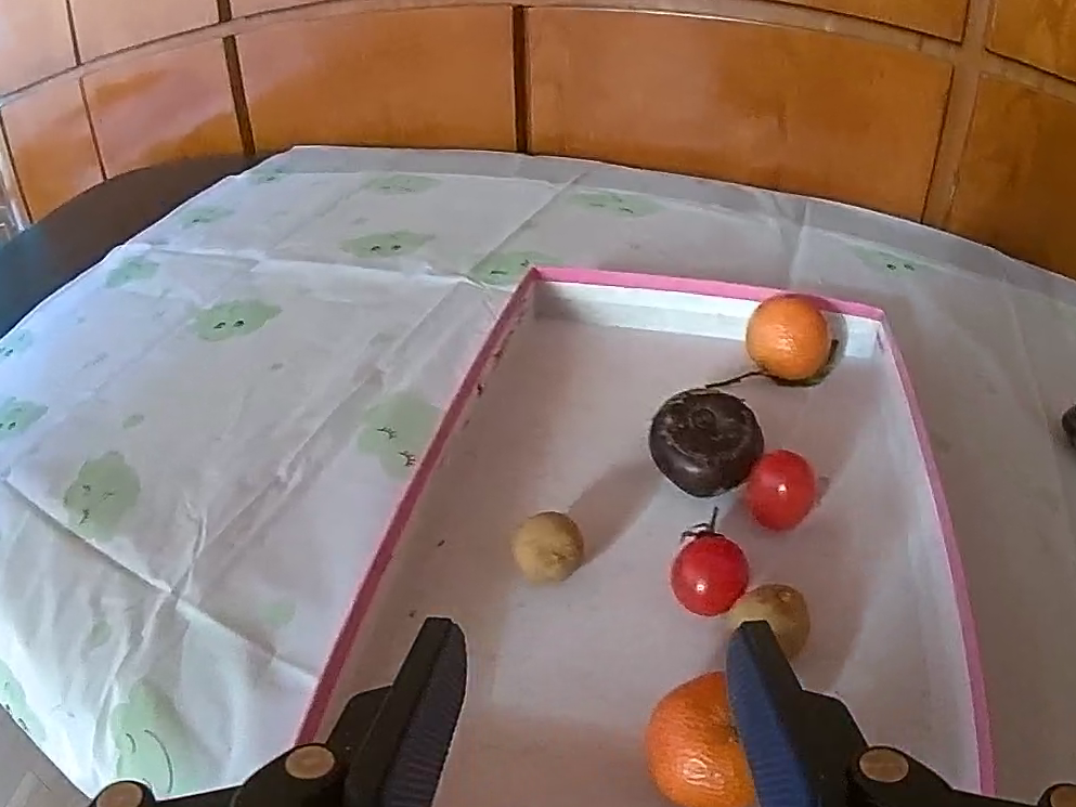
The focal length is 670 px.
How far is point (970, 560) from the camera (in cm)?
23.8
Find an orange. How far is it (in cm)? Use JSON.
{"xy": [697, 762], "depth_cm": 15.1}
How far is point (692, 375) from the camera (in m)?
0.313
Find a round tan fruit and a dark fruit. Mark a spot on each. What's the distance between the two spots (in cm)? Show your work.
Round tan fruit: at (546, 542), depth ≈ 21.5 cm
Dark fruit: at (703, 439), depth ≈ 24.7 cm
Difference across the image ≈ 6.6 cm
Depth difference = 24.7 − 21.5 = 3.2 cm
Distance = √(difference across the image² + depth difference²) = √(6.6² + 3.2²) = 7.3 cm
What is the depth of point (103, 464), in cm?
27.3
